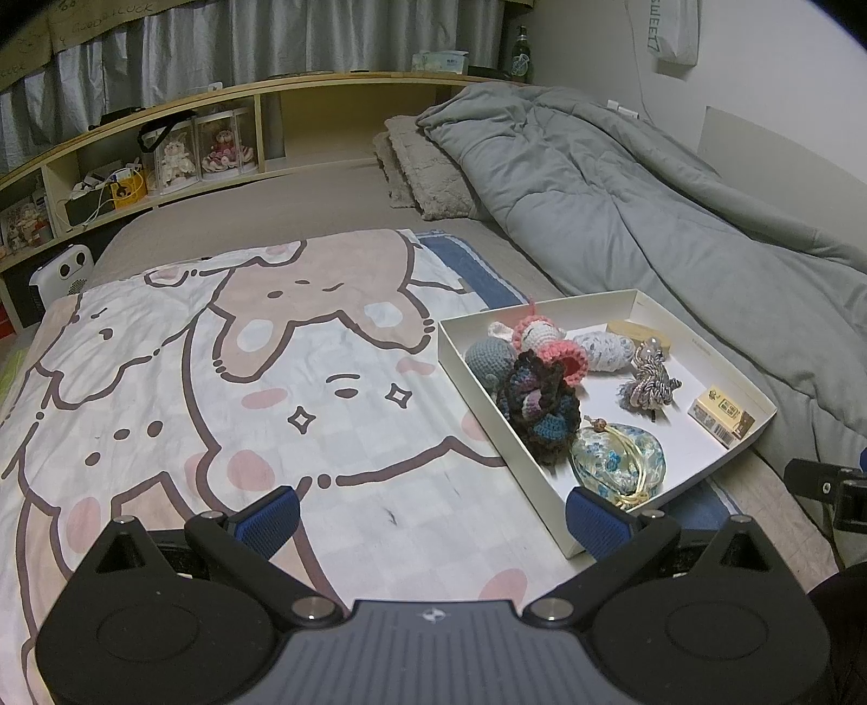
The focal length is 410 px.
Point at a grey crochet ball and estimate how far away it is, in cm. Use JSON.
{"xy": [489, 358], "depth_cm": 38.5}
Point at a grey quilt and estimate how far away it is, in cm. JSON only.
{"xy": [600, 197], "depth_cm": 64.2}
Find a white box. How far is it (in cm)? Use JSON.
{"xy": [693, 454], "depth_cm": 35.5}
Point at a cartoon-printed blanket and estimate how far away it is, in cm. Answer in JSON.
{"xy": [188, 388], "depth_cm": 39.1}
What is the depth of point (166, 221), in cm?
77.8
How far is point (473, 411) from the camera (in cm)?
38.9
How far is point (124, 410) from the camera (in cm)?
35.7
